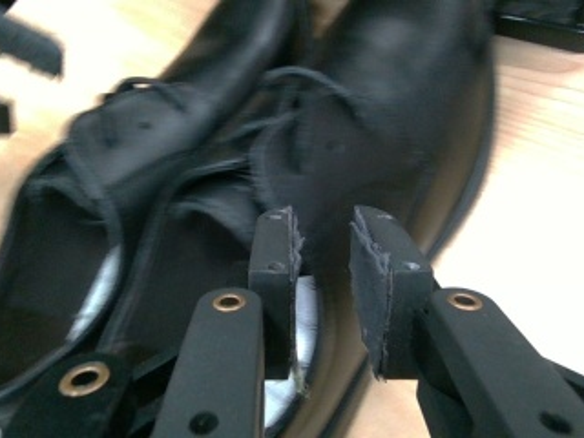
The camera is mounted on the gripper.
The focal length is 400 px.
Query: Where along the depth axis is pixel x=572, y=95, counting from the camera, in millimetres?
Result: 196 mm
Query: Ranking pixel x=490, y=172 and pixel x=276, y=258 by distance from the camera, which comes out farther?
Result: pixel x=490, y=172
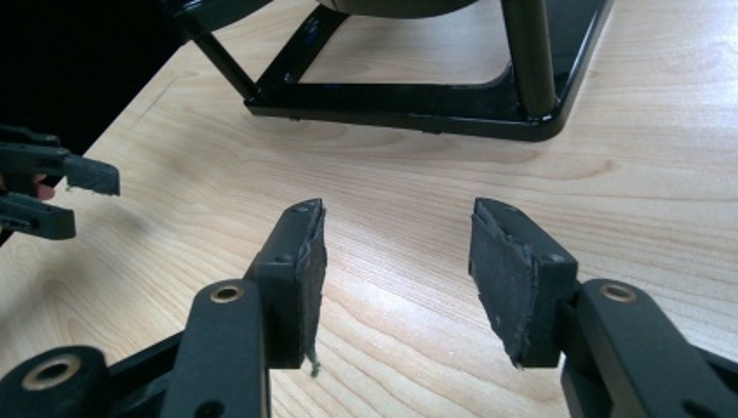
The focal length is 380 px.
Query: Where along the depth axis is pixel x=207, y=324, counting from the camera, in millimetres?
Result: 60 mm
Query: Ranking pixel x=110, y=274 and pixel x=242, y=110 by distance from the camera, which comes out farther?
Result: pixel x=242, y=110
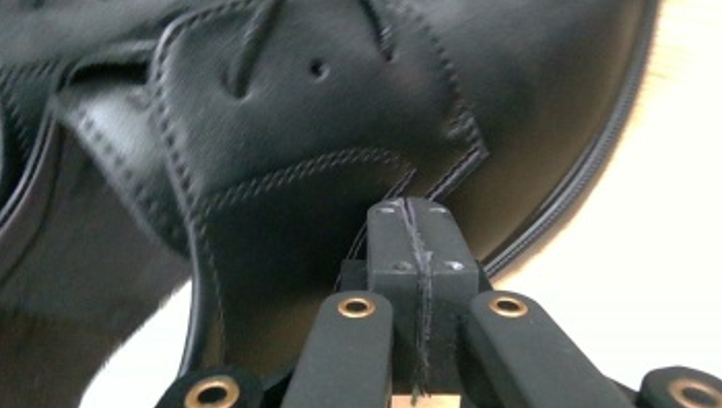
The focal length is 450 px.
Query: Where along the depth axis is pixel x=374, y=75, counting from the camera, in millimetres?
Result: 96 mm
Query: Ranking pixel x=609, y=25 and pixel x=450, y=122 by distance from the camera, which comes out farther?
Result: pixel x=609, y=25
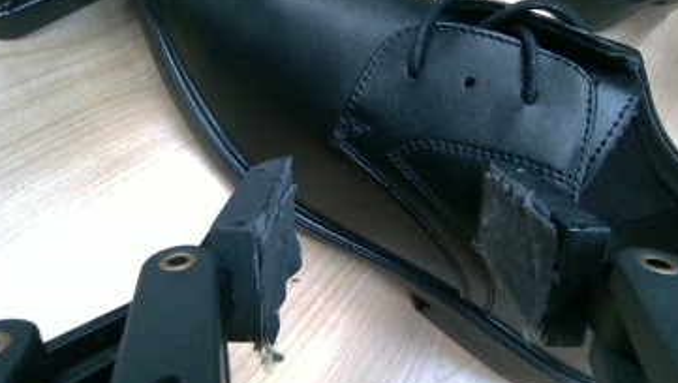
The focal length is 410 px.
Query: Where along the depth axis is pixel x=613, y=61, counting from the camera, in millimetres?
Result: 116 mm
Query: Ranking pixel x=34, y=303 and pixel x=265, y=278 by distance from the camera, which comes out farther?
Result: pixel x=34, y=303
